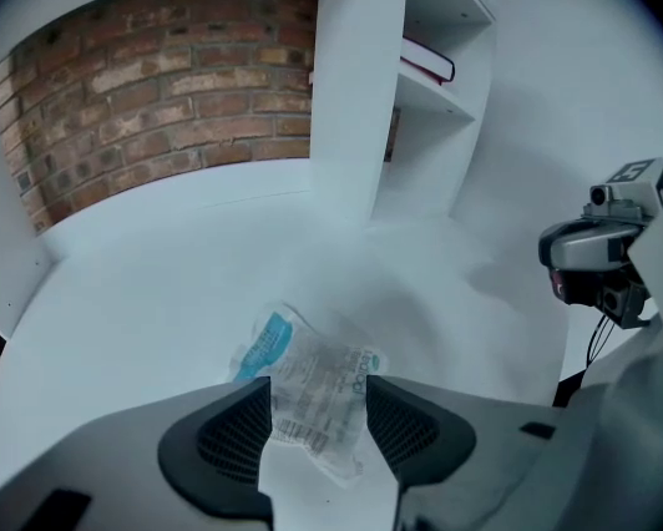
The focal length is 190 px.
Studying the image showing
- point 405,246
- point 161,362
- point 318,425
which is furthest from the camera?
point 405,246

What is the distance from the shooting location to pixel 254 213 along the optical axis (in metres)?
0.33

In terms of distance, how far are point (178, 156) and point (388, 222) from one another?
478 mm

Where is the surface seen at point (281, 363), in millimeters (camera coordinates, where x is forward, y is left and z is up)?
(112, 33, -64)

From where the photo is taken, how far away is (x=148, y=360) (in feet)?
0.36

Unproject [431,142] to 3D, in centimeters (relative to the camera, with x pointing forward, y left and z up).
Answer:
(41.5, -25.3, 31.4)

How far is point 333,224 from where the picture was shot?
312mm

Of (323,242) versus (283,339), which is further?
(323,242)

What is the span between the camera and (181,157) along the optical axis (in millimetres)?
333

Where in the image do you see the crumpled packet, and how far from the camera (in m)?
(297,365), 0.111 m

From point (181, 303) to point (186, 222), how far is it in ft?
0.70

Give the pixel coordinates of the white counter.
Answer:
(135, 298)

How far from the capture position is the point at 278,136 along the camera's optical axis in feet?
1.40

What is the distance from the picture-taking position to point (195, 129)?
1.039 ft

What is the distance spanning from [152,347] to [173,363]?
32 millimetres

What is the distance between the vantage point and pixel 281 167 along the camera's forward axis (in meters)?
0.41

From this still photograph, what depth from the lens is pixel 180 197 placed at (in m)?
0.32

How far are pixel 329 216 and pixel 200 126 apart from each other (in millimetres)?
362

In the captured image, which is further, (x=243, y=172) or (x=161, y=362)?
(x=243, y=172)
